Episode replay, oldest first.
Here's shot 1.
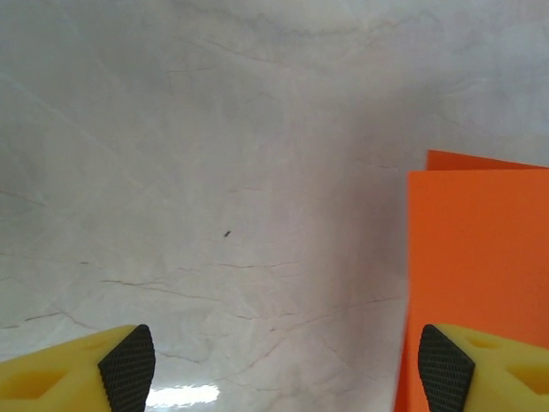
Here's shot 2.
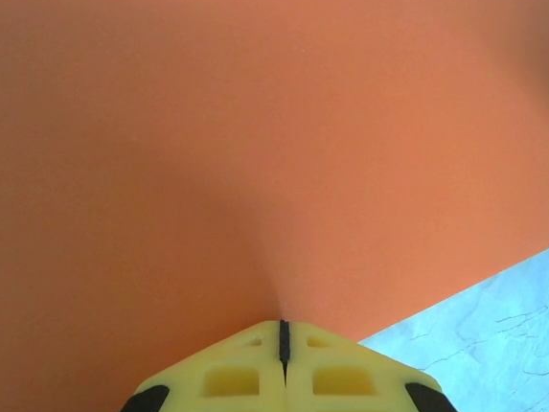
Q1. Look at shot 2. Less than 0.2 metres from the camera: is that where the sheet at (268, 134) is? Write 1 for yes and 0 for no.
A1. 1

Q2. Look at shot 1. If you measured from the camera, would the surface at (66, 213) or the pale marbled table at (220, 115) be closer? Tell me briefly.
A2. The surface at (66, 213), by the look of it.

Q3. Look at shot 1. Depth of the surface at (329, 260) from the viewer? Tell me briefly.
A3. It's roughly 0.198 metres from the lens.

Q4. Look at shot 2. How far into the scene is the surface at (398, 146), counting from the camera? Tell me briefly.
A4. 0.103 metres.

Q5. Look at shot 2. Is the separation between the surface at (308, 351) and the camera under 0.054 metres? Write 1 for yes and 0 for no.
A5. 0

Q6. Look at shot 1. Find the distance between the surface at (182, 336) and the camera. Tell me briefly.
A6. 0.153 metres, roughly.

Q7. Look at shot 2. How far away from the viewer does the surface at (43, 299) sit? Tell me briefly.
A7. About 0.071 metres from the camera.

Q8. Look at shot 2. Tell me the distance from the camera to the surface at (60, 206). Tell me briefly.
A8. Roughly 0.071 metres from the viewpoint.

